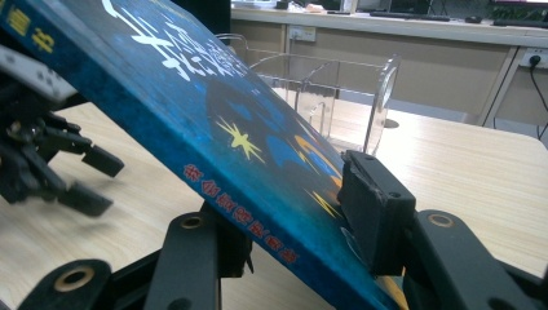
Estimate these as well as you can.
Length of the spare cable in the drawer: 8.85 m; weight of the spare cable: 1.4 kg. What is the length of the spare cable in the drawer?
8.85 m
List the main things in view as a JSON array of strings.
["book", "black gripper fingers", "clear plastic organiser", "wooden table", "black robot arm or gripper at the left", "wall socket with a plug", "desk in the background"]
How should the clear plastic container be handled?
Grip it gently by its sides so the clear plastic doesn't crack or get scratched.
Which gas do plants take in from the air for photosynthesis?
Carbon dioxide
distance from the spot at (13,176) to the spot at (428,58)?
~66 in
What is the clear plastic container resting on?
The clear plastic container is on the light wooden table.
